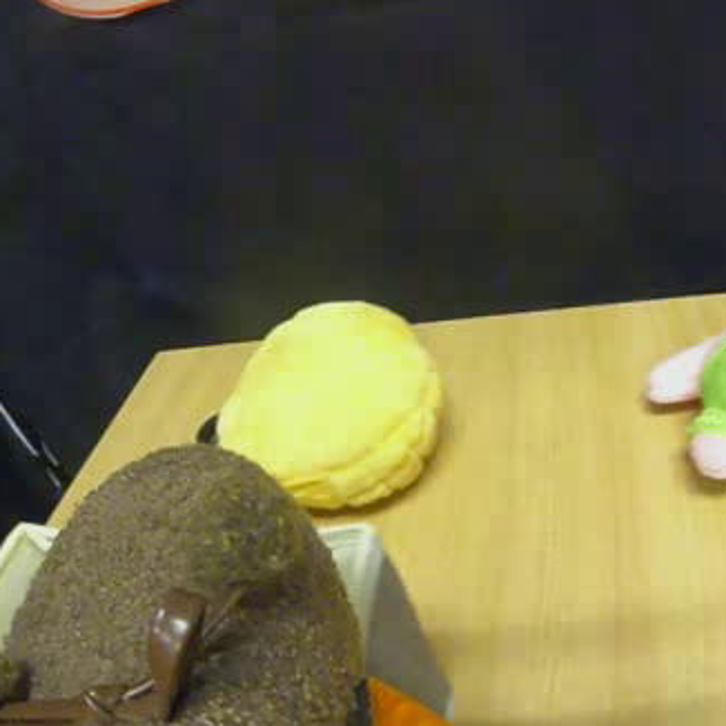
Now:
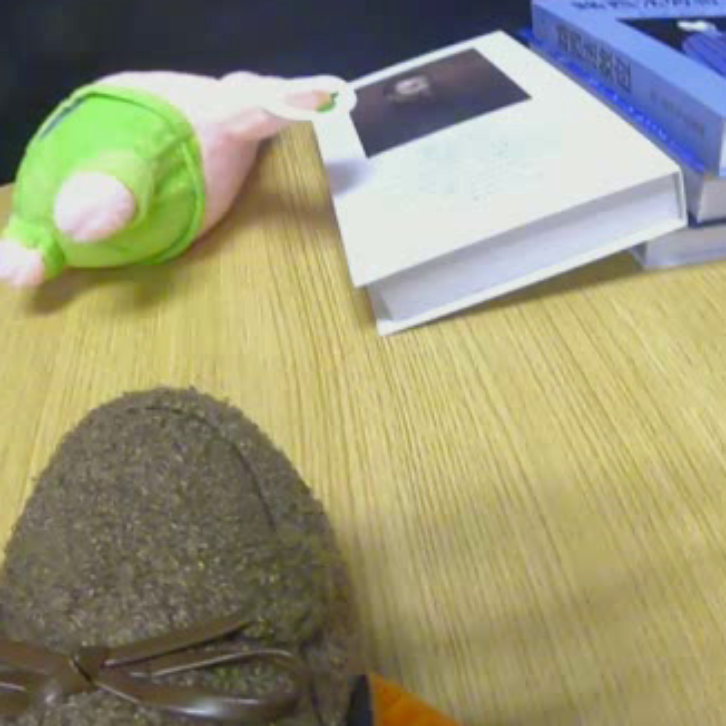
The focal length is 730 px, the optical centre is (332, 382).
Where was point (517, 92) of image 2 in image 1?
out of view
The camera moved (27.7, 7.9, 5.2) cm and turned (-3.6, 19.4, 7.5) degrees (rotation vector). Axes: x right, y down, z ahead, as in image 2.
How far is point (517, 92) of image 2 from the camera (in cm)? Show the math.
Same point in image 1: out of view, so can't triangulate
Estimated depth ≈ 39.5 cm
